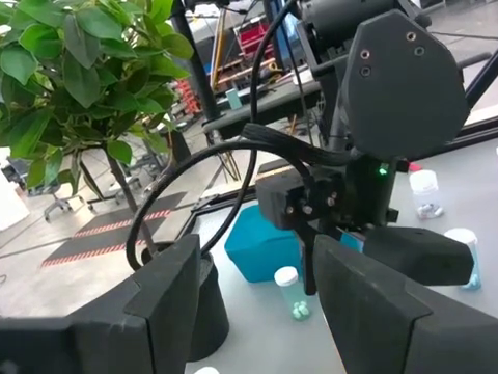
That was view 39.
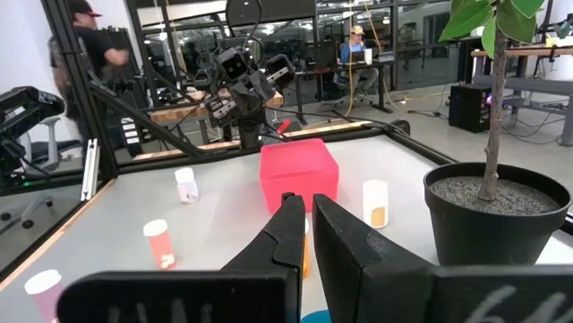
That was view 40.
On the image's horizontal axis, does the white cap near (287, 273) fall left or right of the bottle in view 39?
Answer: Left
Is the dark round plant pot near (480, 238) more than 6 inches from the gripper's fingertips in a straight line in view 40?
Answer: Yes
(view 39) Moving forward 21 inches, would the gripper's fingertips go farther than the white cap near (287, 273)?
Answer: Yes
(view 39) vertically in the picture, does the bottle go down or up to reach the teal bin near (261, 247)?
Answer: Down
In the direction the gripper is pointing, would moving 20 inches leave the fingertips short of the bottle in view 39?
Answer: No
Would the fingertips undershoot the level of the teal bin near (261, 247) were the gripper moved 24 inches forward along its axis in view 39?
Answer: No
